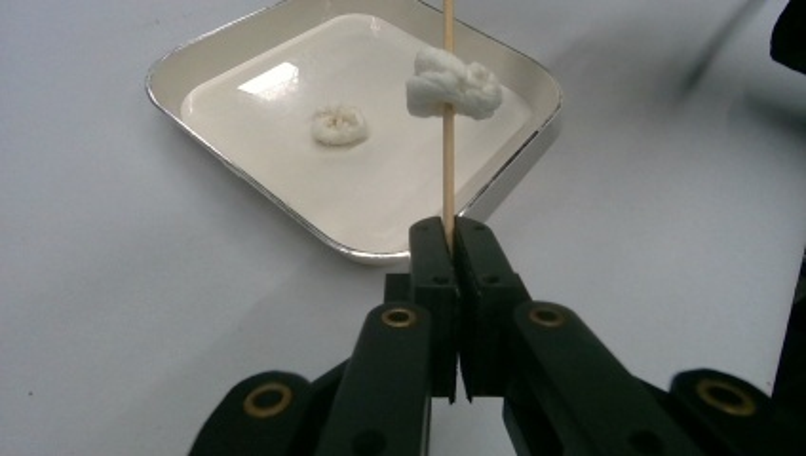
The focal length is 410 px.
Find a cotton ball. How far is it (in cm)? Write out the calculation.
Location: (339, 128)
Edge pixels: (312, 125), (365, 125)
Size in the image = 365 - 312 = 53 px
True size ≈ 2.3 cm
Depth = focal length · true size / size in the image = 410 · 2.3 / 53 = 17.8 cm
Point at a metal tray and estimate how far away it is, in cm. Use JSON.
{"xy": [312, 54], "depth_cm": 22.2}
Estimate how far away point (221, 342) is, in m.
0.13
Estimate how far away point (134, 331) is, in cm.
13.3
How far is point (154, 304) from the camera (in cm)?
13.9
